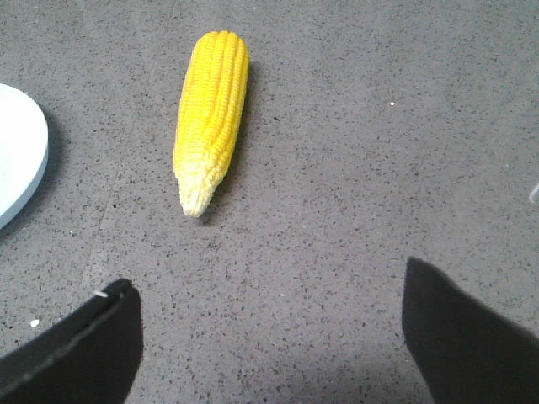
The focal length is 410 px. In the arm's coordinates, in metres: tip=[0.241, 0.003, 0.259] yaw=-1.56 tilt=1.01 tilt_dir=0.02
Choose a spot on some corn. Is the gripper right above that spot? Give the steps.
Corn: pixel (217, 71)
Spot straight below the gripper: below the image
Error right in the image ≈ -0.044 m
Error up in the image ≈ 0.233 m
Image right, in the arm's axes = (cos(yaw), sin(yaw)) = (cos(-1.56), sin(-1.56)) = (0.011, -1.000)
Image up, in the arm's axes = (-sin(yaw), cos(yaw)) = (1.000, 0.011)
Move = error right · image right + error up · image up = -0.044 · (0.011, -1.000) + 0.233 · (1.000, 0.011) = (0.233, 0.047) m
Goal = tip + move = (0.241, 0.003) + (0.233, 0.047) = (0.474, 0.050) m
Length of the move = √(0.233² + 0.047²) = 0.238 m
Lined up (within 0.02 m)? 0.238 ≥ 0.02, so no
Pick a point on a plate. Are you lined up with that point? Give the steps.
Plate: pixel (23, 124)
Spot straight below the gripper: below the image
Error right in the image ≈ -0.211 m
Error up in the image ≈ 0.214 m
Image right, in the arm's axes = (cos(yaw), sin(yaw)) = (cos(-1.56), sin(-1.56)) = (0.011, -1.000)
Image up, in the arm's axes = (-sin(yaw), cos(yaw)) = (1.000, 0.011)
Move = error right · image right + error up · image up = -0.211 · (0.011, -1.000) + 0.214 · (1.000, 0.011) = (0.212, 0.213) m
Goal = tip + move = (0.241, 0.003) + (0.212, 0.213) = (0.453, 0.216) m
Length of the move = √(0.212² + 0.213²) = 0.301 m
Lined up (within 0.02 m)? 0.301 ≥ 0.02, so no
